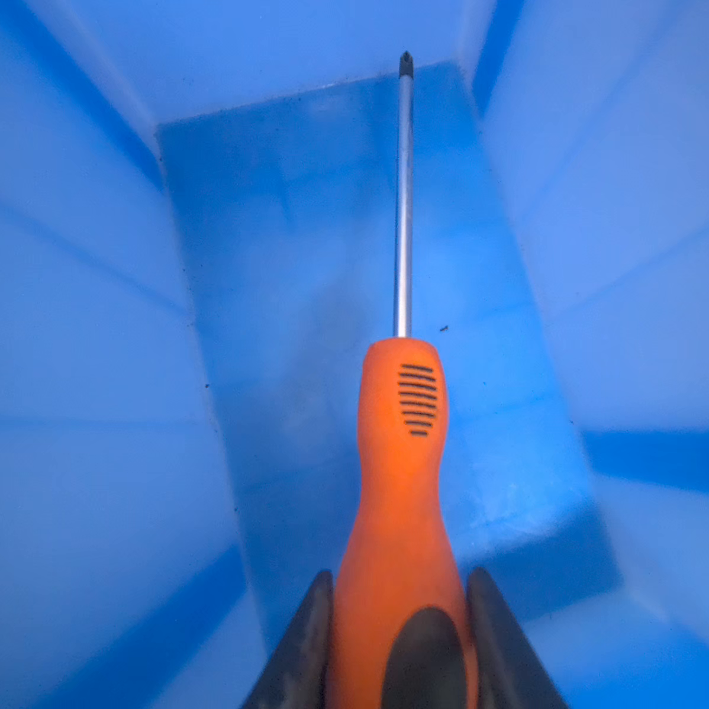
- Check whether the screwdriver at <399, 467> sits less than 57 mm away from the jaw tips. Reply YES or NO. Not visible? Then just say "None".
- YES
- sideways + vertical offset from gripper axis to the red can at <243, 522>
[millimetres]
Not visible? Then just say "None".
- None
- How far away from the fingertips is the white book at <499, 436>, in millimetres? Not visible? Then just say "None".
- None
